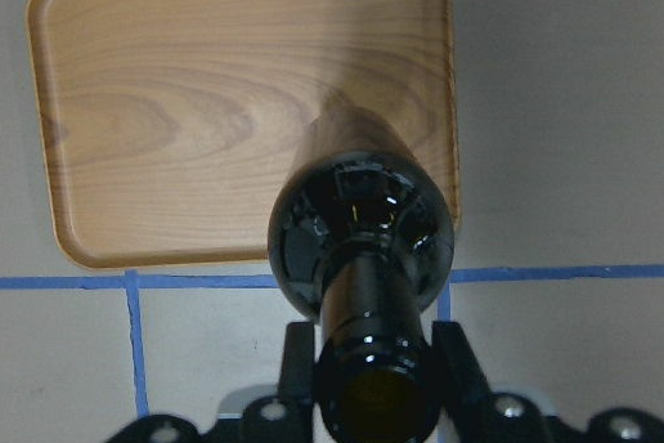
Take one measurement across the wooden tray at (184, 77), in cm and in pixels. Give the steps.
True size ≈ 31.0 cm
Opposite edges: (42, 126), (453, 92)
Size in the image = √((453 - 42)² + (126 - 92)²) = 412 px
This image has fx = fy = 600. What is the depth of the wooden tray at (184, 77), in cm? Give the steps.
Depth = focal length · true size / size in the image = 600 · 31.0 / 412 = 45.1 cm
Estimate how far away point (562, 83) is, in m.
0.433
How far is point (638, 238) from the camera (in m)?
0.445
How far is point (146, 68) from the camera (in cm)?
44.6
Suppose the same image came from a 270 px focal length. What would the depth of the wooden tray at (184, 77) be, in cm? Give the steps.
Depth = focal length · true size / size in the image = 270 · 31.0 / 412 = 20.3 cm
